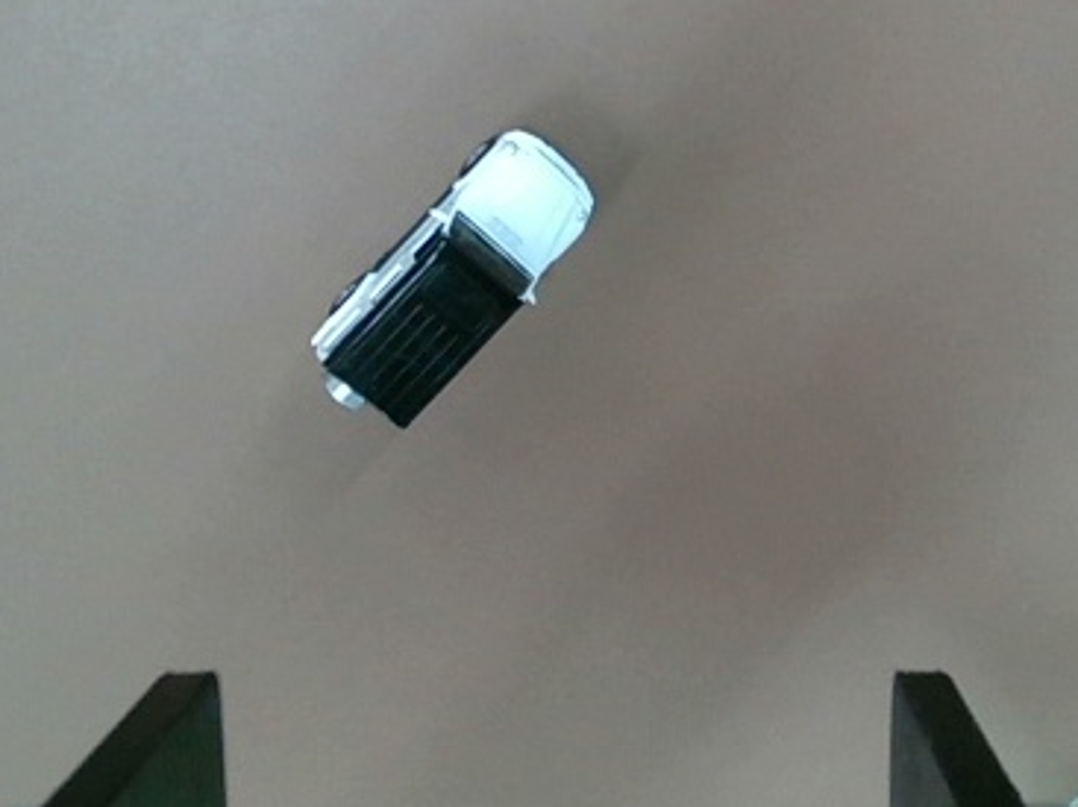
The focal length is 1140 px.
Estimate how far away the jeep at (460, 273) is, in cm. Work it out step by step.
Actual size: about 13.4 cm
Opposite edges: (340, 400), (569, 160)
Apparent size = sqrt((569 - 340)^2 + (400 - 160)^2) = 332 px
Depth = focal length * actual size / apparent size = 1140 * 13.4 / 332 = 46.0 cm
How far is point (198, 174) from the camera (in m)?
0.459
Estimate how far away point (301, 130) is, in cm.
46.3
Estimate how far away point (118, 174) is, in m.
0.453
